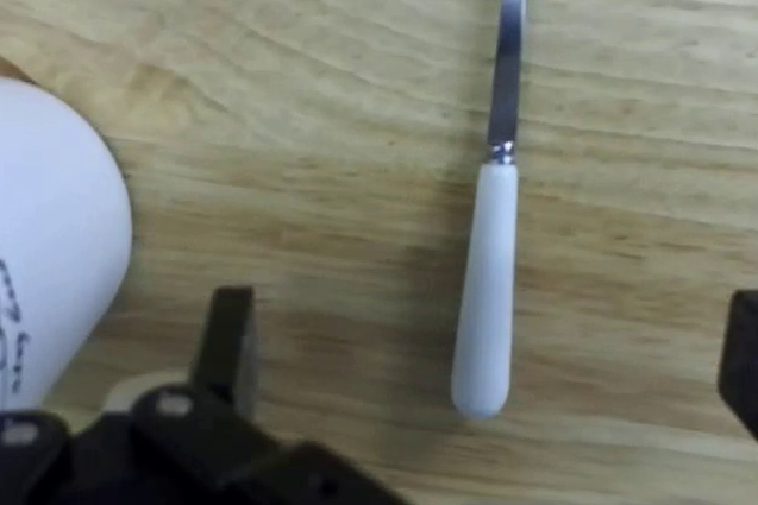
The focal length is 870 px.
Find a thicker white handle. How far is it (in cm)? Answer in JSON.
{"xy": [483, 341], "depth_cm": 19.8}
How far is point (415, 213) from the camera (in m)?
0.203
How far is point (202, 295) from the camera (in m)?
0.211
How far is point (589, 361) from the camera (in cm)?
21.0
